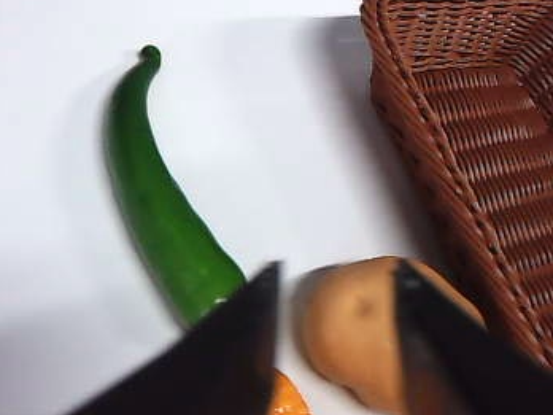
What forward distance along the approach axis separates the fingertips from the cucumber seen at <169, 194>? 17.9 centimeters
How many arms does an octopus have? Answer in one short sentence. An octopus has eight arms.
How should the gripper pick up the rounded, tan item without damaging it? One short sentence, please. Close the jaws gently around its sides and lift it slowly so it doesn't get bruised or slip.
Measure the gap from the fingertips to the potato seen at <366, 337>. 18.5 centimeters
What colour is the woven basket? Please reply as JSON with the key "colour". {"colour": "brown"}
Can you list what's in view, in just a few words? Long green vegetable, tan potato-like item, something orange, woven basket, dark gripper jaws.
